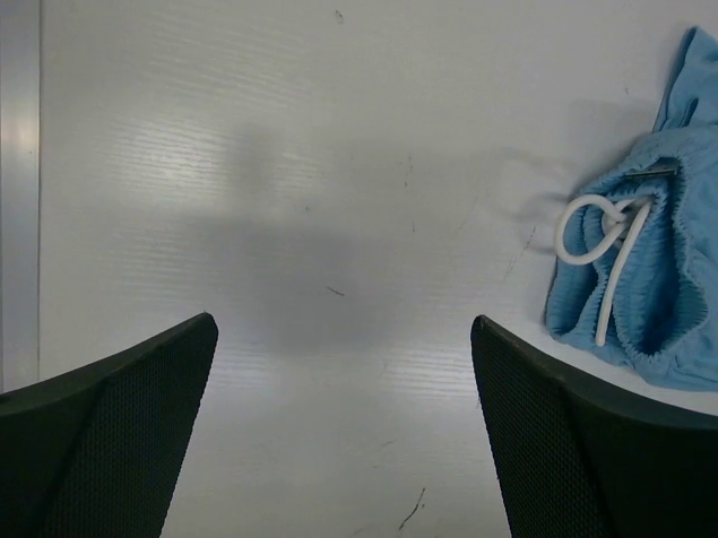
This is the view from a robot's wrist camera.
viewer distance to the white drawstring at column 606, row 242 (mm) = 295
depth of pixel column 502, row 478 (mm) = 115
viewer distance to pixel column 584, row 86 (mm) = 311
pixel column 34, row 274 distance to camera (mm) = 255
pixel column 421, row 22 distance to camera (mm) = 276
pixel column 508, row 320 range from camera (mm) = 335
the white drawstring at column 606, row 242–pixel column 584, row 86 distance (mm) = 112
